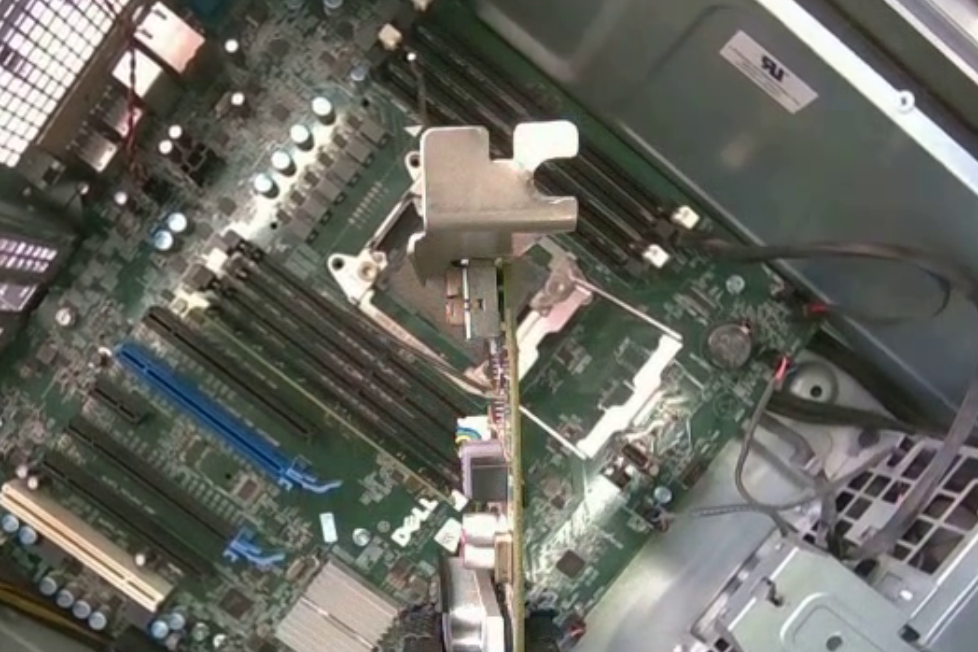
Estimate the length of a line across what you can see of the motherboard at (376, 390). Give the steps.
True size ≈ 29.3 cm
Opposite edges: (93, 183), (622, 569)
Apparent size = √((622 - 93)² + (569 - 183)²) = 655 px
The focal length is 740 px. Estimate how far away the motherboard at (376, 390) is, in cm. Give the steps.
Distance = focal length × true size / apparent size = 740 × 29.3 / 655 = 33.1 cm
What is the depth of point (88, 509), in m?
0.334
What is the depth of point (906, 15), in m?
0.175
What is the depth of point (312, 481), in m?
0.333
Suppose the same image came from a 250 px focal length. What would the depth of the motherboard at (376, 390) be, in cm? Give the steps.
Distance = focal length × true size / apparent size = 250 × 29.3 / 655 = 11.2 cm
